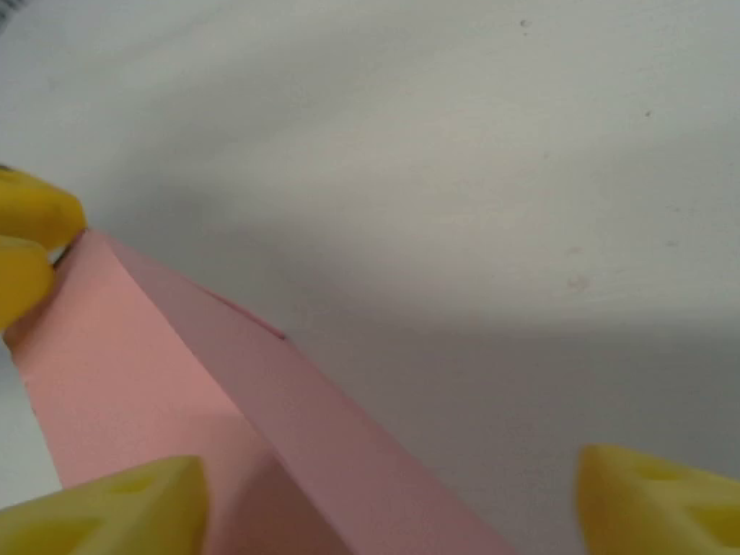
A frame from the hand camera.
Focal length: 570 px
What's the distance from my viewpoint to point <730, 64>, in inches? Number only.
7.7
Point <381, 28> is how far from the camera, in inches? Number only.
12.2
In terms of distance from the camera, does point <714, 389> exceed point <507, 156>? Reply YES or NO.
NO.
does point <737, 286> sit further than 11 in away from the lens
Reply YES or NO.
NO.
